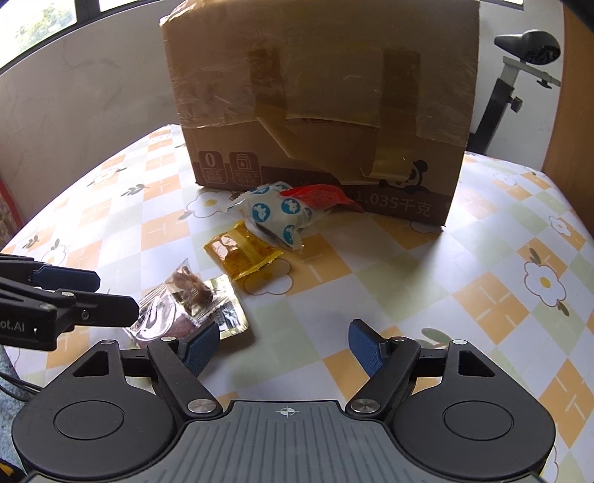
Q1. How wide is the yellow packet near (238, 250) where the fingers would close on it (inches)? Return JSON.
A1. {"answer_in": 1.5}

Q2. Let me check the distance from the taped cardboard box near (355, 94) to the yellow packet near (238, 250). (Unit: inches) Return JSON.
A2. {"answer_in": 6.1}

